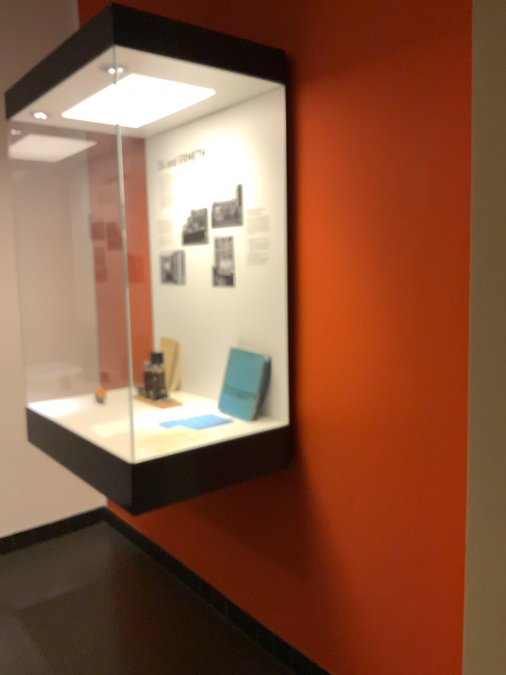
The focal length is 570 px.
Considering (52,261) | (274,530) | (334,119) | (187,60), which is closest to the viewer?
(187,60)

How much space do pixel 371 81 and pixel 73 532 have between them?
2679 millimetres

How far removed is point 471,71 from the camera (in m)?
1.18

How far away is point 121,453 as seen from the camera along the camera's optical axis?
166 cm

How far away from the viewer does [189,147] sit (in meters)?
2.25

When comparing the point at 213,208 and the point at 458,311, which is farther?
the point at 213,208

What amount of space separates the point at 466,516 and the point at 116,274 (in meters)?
2.16

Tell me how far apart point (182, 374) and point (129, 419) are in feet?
1.65

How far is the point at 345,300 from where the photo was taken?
1.70 metres

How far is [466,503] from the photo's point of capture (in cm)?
130

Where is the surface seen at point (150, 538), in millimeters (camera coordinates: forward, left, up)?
(2801, 499, -1020)

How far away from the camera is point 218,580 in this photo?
7.81 feet

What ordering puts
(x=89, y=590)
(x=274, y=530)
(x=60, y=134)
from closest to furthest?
(x=274, y=530)
(x=89, y=590)
(x=60, y=134)

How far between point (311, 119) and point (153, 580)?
209 cm

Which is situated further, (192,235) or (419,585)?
(192,235)

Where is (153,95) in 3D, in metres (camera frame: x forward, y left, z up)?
(1.86, 0.32, 0.77)

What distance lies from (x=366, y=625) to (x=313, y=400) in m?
0.69

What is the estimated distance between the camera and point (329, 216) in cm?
172

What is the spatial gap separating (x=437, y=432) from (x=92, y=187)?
7.40 feet

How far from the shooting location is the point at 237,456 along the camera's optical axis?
179 cm

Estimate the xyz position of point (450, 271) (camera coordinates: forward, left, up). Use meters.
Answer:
(1.41, -0.49, 0.14)

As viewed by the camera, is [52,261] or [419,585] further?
[52,261]

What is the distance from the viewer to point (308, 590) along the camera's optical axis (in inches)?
76.1
